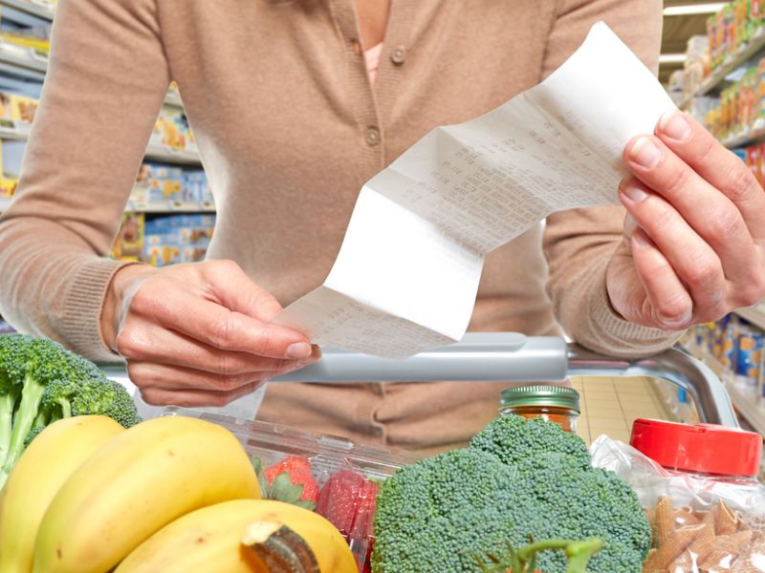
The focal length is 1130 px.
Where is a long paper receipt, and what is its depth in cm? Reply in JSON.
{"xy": [476, 202], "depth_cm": 74.5}
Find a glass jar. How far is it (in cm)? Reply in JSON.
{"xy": [543, 403], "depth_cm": 67.8}
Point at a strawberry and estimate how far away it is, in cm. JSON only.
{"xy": [340, 499], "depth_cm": 68.5}
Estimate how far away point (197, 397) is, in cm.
87.4
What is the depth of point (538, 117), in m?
0.671
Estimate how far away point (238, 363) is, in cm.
82.7
